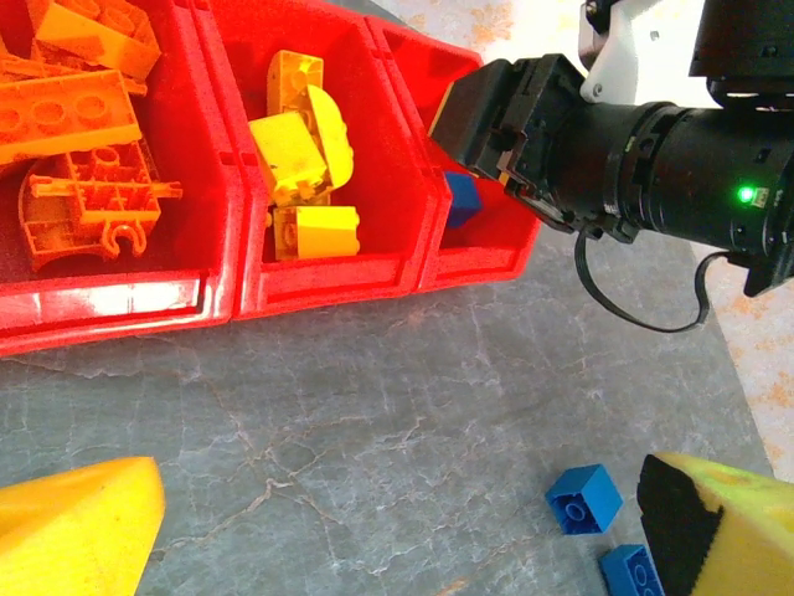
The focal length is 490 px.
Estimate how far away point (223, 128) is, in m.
0.216
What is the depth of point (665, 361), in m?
0.549
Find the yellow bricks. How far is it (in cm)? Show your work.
Position in the image: (298, 157)
Opposite edges: (278, 114), (299, 185)
Size in pixels = √((299 - 278)² + (185 - 114)²) = 74 px
Real size ≈ 4.1 cm
Depth = focal length × real size / size in pixels = 490 × 4.1 / 74 = 27.1 cm
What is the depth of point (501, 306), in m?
0.414
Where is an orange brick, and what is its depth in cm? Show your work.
Position in the image: (75, 124)
Opposite edges: (57, 76), (70, 150)
Size in pixels = √((70 - 57)² + (150 - 76)²) = 75 px
Real size ≈ 3.3 cm
Depth = focal length × real size / size in pixels = 490 × 3.3 / 75 = 21.6 cm
